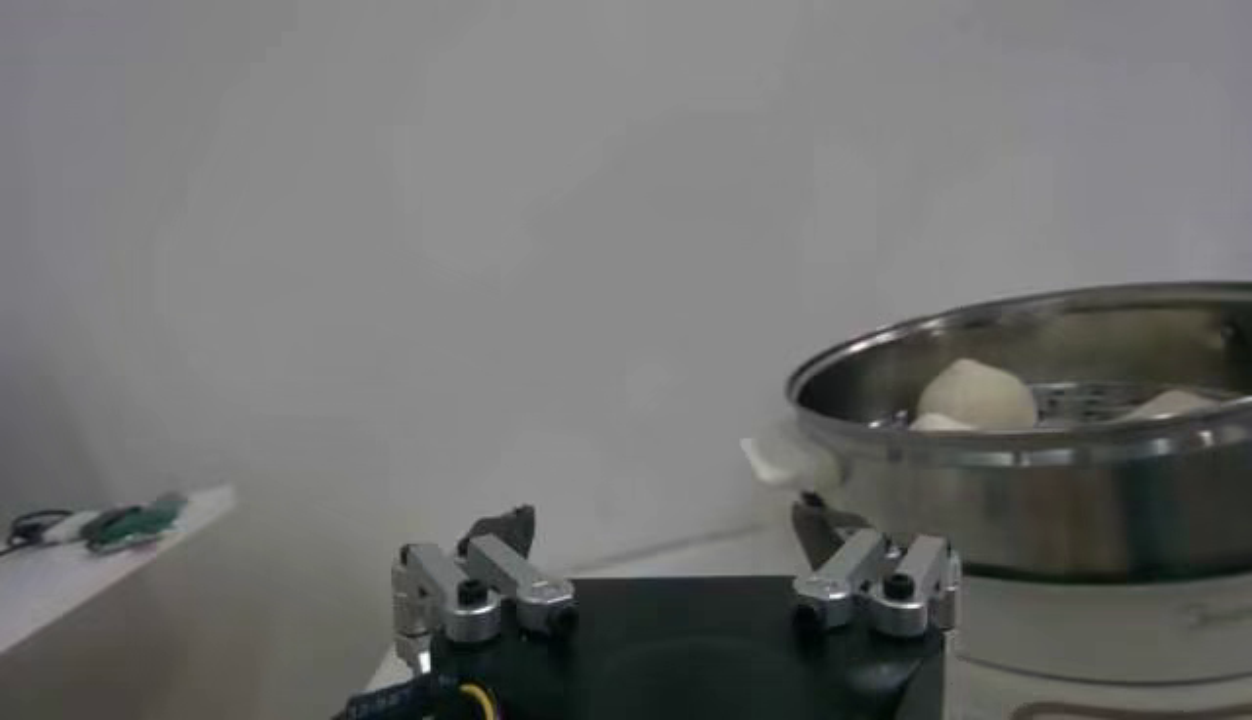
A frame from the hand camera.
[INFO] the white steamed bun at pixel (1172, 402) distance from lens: 378 millimeters
